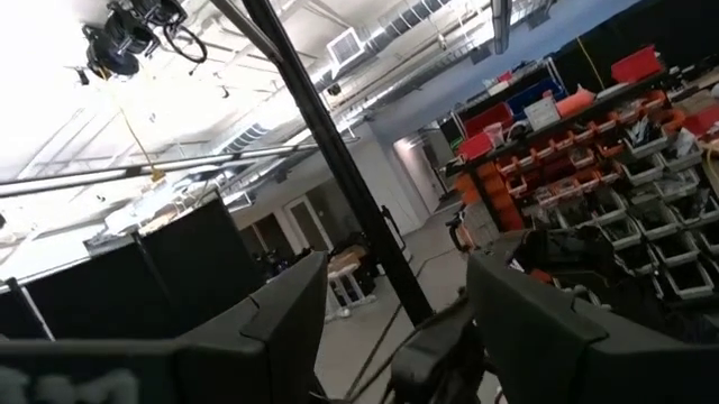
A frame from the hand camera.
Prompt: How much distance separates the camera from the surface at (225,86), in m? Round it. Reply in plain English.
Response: Close to 3.9 m.

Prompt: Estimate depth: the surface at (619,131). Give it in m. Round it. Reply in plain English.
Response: It's roughly 1.8 m from the lens.

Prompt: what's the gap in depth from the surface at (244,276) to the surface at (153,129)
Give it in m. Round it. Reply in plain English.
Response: About 2.0 m further away.

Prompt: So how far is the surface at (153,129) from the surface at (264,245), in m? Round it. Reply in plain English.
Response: About 2.1 m.

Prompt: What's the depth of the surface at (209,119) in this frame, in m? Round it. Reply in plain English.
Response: Roughly 4.4 m.

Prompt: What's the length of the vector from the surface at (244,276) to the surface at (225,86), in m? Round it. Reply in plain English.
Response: roughly 2.6 m

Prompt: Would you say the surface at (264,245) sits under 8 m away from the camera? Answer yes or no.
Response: yes

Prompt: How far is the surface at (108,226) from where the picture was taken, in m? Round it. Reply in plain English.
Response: 5.0 m or so.

